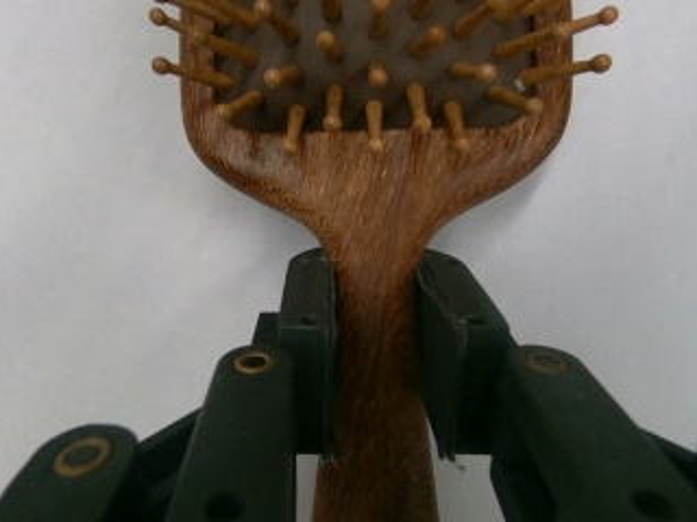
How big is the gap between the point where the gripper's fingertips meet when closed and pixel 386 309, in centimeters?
2.7

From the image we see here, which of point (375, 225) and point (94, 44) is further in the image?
point (94, 44)

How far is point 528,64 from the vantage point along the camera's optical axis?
0.087m

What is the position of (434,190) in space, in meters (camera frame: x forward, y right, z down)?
(0.088, 0.016, -0.013)

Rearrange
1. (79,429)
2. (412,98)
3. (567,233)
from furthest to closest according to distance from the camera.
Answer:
(567,233) > (412,98) > (79,429)

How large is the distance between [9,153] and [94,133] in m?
0.025

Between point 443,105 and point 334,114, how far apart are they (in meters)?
0.020

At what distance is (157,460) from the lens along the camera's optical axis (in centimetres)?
6.3

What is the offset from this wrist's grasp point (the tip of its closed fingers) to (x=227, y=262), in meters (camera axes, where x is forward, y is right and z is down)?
(0.004, -0.035, -0.007)

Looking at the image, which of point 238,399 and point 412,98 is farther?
point 412,98

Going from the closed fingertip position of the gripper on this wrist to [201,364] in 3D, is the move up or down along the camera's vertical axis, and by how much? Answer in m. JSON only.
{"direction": "down", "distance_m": 0.018}

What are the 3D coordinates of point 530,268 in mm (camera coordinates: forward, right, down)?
(116, 44, 2)

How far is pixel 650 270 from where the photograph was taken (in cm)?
11.6

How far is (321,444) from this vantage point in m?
0.075

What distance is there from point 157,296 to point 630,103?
0.418ft

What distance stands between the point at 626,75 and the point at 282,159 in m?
0.092

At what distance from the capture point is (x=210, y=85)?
8.3 cm

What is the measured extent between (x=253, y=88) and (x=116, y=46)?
66 millimetres

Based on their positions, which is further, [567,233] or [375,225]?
[567,233]

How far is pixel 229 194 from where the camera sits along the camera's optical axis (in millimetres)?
120

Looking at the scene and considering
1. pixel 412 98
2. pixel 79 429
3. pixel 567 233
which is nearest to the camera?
pixel 79 429

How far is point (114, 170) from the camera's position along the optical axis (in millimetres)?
122

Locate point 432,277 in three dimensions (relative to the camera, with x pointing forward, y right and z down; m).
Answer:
(0.088, 0.015, 0.003)

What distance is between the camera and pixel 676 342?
11.4 cm

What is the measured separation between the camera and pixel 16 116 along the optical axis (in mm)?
124

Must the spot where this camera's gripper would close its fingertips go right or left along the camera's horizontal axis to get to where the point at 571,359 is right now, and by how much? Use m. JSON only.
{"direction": "right", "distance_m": 0.028}

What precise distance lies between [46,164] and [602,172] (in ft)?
0.469
